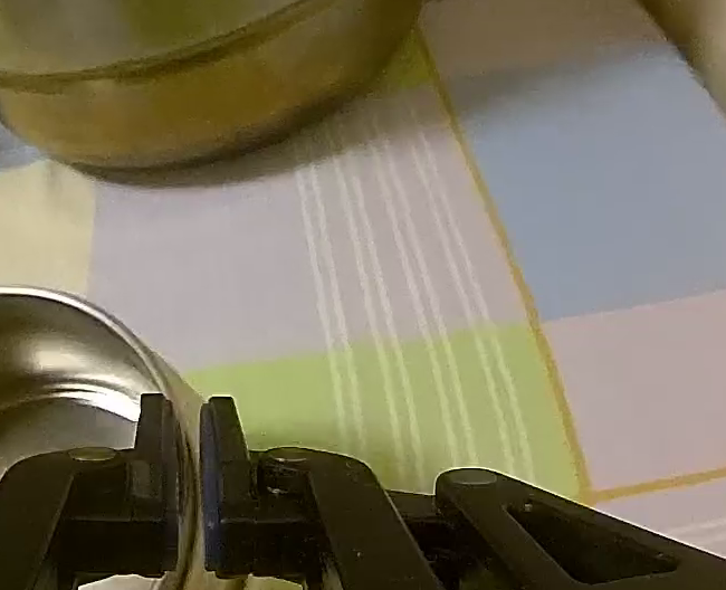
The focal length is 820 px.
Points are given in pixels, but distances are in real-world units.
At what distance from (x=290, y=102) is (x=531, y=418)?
170mm

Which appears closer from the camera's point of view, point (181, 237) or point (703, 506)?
point (703, 506)

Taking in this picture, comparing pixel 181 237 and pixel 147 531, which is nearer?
pixel 147 531

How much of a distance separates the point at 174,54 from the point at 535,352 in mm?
180

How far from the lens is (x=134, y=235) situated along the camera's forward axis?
36.7 centimetres

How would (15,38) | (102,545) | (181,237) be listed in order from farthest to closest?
(181,237)
(15,38)
(102,545)

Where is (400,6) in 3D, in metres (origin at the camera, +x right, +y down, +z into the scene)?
(0.020, -0.131, 0.369)

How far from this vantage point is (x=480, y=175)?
0.355m

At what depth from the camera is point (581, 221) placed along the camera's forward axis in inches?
12.99

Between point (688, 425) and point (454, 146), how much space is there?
0.166m

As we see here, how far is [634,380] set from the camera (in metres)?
0.281

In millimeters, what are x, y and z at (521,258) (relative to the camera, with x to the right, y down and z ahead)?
(62, -13, 323)

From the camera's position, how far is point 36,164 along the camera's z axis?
1.361 ft

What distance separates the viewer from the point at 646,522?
248 millimetres

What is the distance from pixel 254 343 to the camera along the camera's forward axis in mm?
317

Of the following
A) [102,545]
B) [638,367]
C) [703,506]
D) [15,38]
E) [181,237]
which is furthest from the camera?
[181,237]

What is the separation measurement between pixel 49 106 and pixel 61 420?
0.193 metres

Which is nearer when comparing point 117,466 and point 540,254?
point 117,466

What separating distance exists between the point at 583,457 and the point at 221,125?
0.201 m

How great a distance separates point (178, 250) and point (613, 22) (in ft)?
0.822

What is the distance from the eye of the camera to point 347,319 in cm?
31.8

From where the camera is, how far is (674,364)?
28.1cm

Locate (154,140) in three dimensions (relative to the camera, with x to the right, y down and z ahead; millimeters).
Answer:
(-89, -67, 349)
